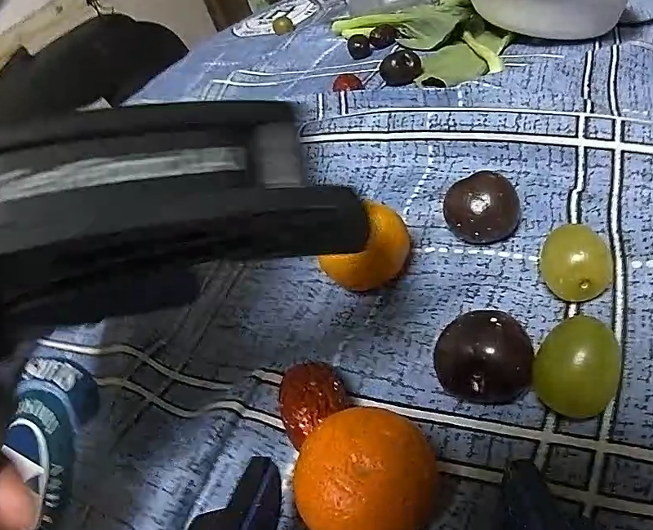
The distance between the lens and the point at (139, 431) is 17 cm.
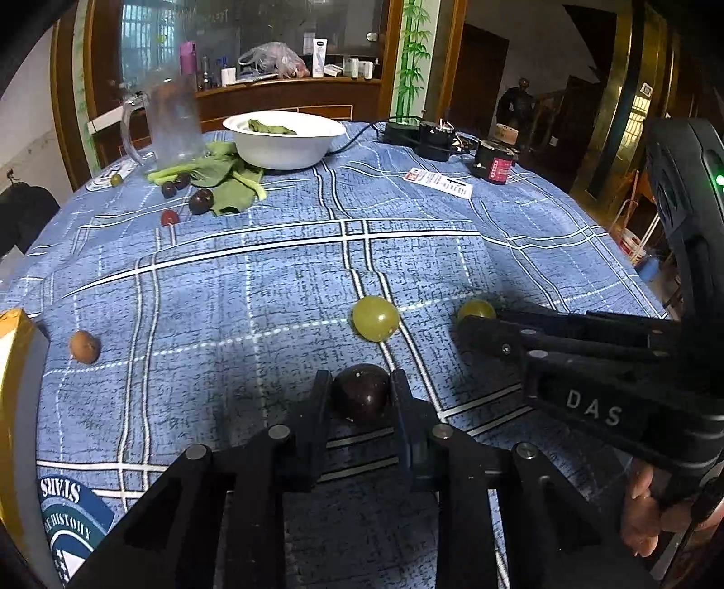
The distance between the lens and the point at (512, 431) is 12 cm.
